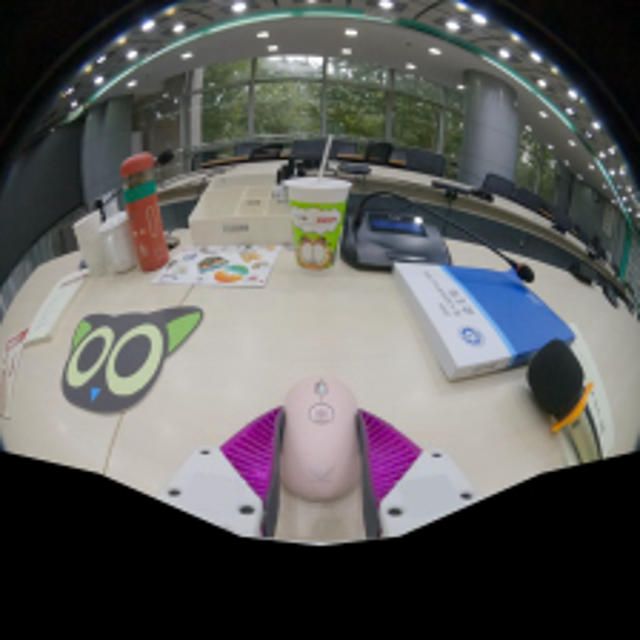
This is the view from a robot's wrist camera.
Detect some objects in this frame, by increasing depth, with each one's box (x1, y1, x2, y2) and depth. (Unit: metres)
- blue and white box: [394, 263, 574, 380]; 0.262 m
- red bottle: [120, 151, 169, 271]; 0.265 m
- green paper cup: [286, 177, 351, 271]; 0.293 m
- black conference microphone: [420, 206, 534, 283]; 0.331 m
- black foam microphone: [157, 149, 174, 166]; 0.340 m
- colorful sticker sheet: [151, 246, 280, 289]; 0.383 m
- beige organizer tray: [189, 174, 291, 246]; 0.441 m

